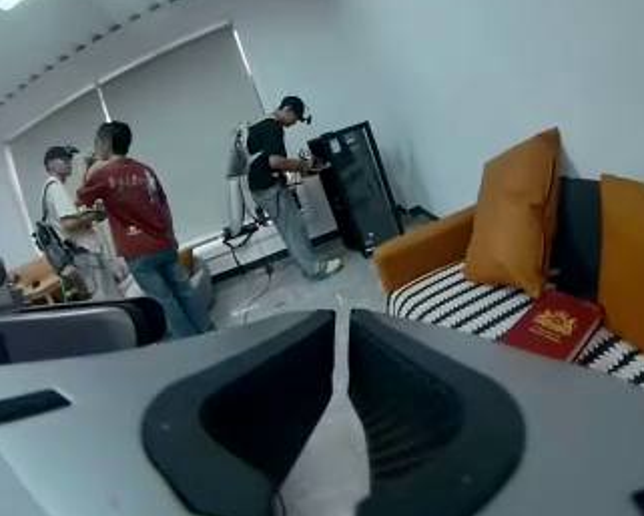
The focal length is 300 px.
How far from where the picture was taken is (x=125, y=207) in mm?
1705

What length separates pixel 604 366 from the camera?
54.2 cm

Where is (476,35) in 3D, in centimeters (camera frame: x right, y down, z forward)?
(59.4, -81.9, 85.6)

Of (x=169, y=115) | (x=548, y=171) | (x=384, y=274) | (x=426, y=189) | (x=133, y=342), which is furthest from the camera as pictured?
(x=169, y=115)

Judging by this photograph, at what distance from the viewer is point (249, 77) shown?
104.25 inches

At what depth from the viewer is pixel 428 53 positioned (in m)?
1.259

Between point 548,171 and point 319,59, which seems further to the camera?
point 319,59

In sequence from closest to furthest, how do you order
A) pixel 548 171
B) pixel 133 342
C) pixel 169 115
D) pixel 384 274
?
pixel 133 342
pixel 548 171
pixel 384 274
pixel 169 115

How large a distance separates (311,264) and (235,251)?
1100 mm

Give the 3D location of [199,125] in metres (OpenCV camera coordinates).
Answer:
(-1.294, -1.293, 2.830)

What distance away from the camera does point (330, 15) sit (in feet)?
7.550

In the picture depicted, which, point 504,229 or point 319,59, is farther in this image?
point 319,59

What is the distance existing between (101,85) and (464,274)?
3.820 meters

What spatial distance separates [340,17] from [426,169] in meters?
1.733

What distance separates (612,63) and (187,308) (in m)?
2.421

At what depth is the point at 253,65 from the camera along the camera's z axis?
99.41 inches

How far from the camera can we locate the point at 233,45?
8.277 feet

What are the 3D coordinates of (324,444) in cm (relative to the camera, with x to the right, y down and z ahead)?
(-0.2, 76.0, 122.5)

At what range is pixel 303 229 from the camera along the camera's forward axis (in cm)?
235.0

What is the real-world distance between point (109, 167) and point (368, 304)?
1.804 m

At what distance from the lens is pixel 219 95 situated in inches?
106.99

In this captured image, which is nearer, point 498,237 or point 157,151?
point 498,237

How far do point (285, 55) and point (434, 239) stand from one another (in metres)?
2.398
